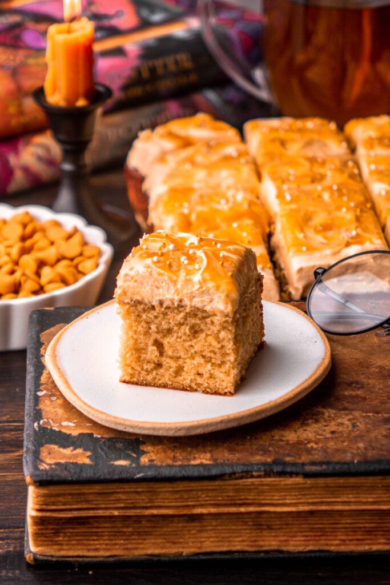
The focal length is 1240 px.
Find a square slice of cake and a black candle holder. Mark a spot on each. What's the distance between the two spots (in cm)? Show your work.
Square slice of cake: at (188, 313), depth ≈ 59.0 cm
Black candle holder: at (76, 165), depth ≈ 90.0 cm
Difference in the image plane ≈ 13.1 cm
Depth difference = 90.0 - 59.0 = 31.0 cm
Distance = sqrt(difference in the image plane^2 + depth difference^2) = sqrt(13.1^2 + 31.0^2) = 33.7 cm
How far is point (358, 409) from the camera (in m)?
0.60
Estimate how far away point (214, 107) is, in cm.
113.3
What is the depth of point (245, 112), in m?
1.15
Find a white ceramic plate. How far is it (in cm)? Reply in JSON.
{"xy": [179, 408], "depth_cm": 58.5}
